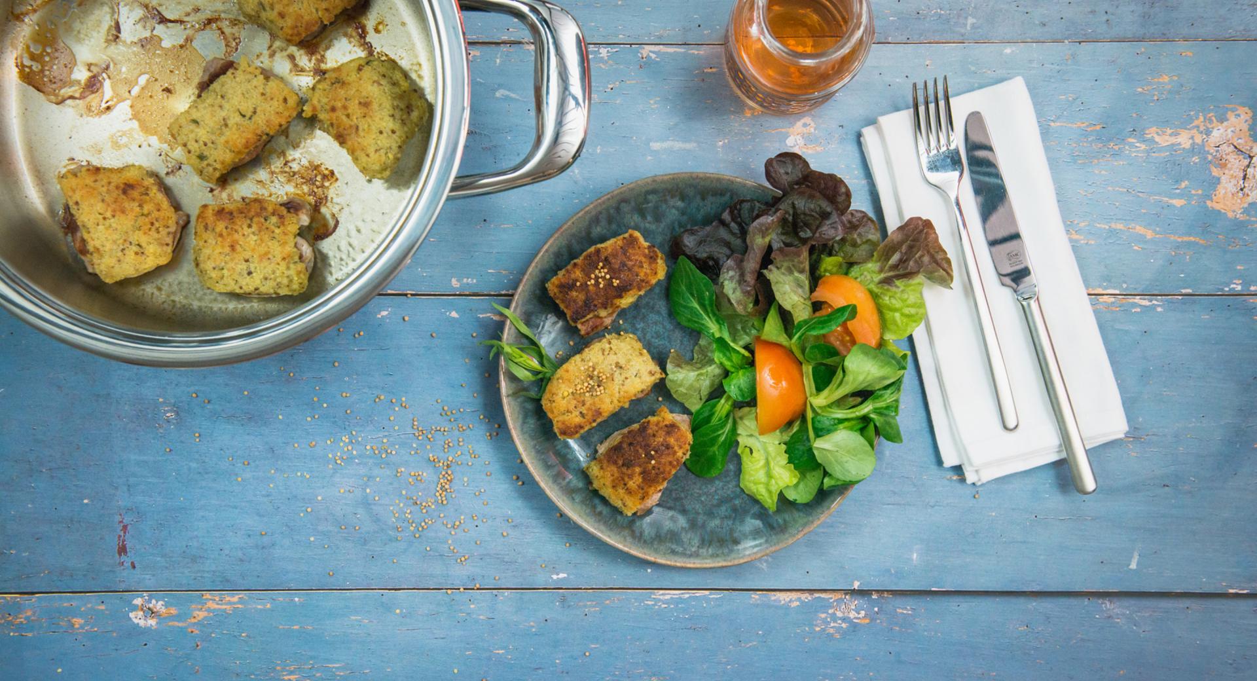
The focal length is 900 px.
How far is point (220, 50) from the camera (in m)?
0.459
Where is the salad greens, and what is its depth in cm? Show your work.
Location: (783, 312)
Edges: (765, 504), (825, 172)
Apparent size = √((825 - 765)² + (504 - 172)²) = 337 px
Actual size ≈ 19.0 cm
Distance = focal length × actual size / apparent size = 900 × 19.0 / 337 = 50.7 cm
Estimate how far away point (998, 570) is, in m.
0.562
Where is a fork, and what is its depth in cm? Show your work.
Location: (948, 184)
Edges: (923, 80), (1011, 430)
Apparent size = √((1011 - 923)² + (430 - 80)²) = 361 px
Actual size ≈ 21.4 cm
Distance = focal length × actual size / apparent size = 900 × 21.4 / 361 = 53.4 cm
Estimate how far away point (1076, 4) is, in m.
0.563
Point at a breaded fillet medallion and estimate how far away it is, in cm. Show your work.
Location: (120, 220)
Edges: (61, 173), (169, 259)
Apparent size = √((169 - 61)² + (259 - 173)²) = 138 px
Actual size ≈ 6.8 cm
Distance = focal length × actual size / apparent size = 900 × 6.8 / 138 = 44.3 cm
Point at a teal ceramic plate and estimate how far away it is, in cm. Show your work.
Location: (562, 464)
Edges: (603, 196), (683, 566)
Apparent size = √((683 - 603)² + (566 - 196)²) = 379 px
Actual size ≈ 21.9 cm
Distance = focal length × actual size / apparent size = 900 × 21.9 / 379 = 52.0 cm
